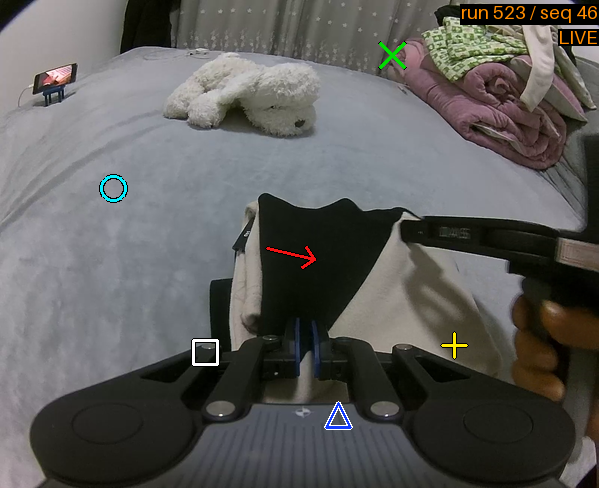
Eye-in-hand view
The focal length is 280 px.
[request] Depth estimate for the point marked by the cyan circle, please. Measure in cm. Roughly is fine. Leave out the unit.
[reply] 25
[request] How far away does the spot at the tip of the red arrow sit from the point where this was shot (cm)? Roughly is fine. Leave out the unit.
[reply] 18
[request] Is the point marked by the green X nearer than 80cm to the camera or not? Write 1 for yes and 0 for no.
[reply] 0
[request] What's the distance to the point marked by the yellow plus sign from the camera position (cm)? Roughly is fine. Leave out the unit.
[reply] 17
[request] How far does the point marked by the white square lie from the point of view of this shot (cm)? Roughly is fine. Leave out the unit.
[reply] 9
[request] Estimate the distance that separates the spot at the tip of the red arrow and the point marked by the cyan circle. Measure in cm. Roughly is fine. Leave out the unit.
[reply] 25
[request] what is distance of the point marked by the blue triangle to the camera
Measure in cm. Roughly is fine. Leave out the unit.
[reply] 6
